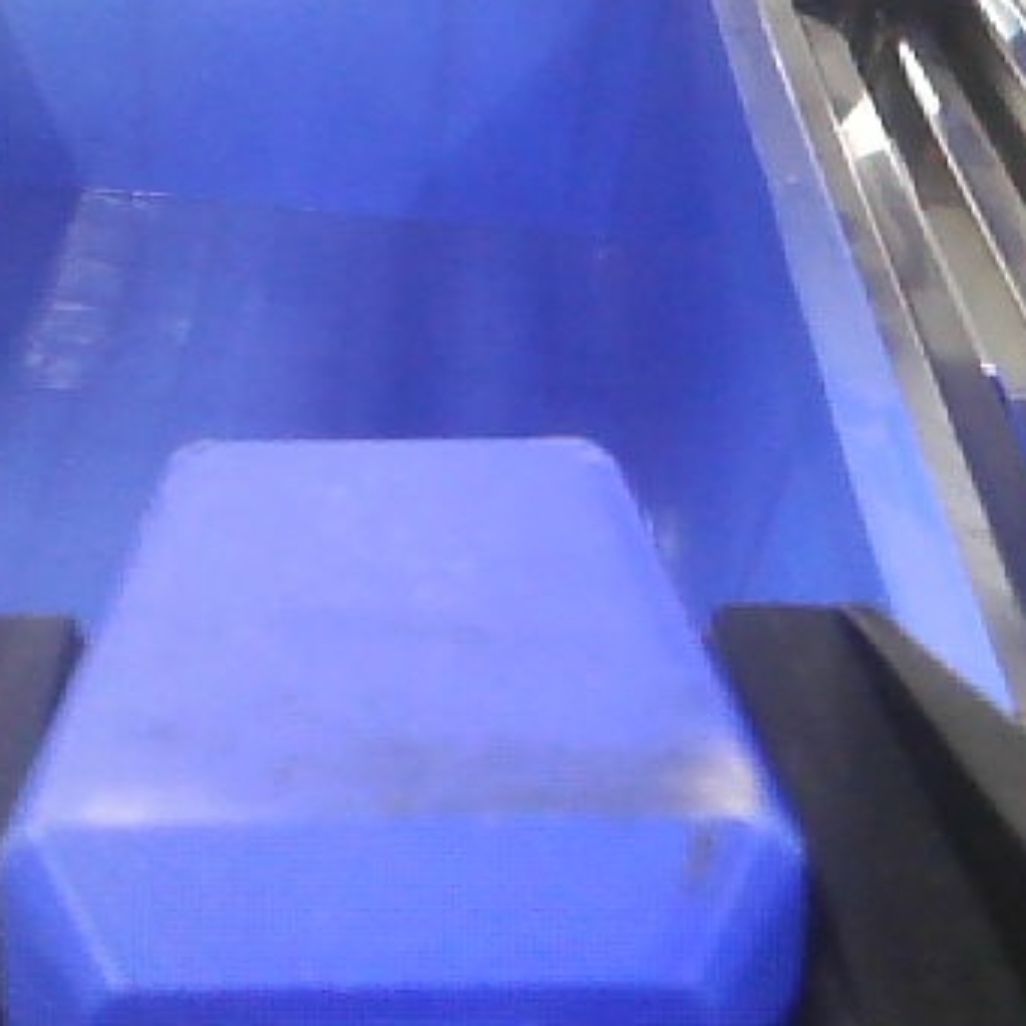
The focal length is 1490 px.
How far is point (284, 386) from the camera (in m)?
0.600
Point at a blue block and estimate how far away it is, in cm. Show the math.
Position in the image: (398, 798)
Edge pixels: (40, 758), (756, 758)
Size in pixels = 756 - 40 = 716 px
Real size ≈ 3.7 cm
Depth = focal length × real size / size in pixels = 1490 × 3.7 / 716 = 7.7 cm
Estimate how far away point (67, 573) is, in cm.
50.8
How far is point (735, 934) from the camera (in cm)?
6.9
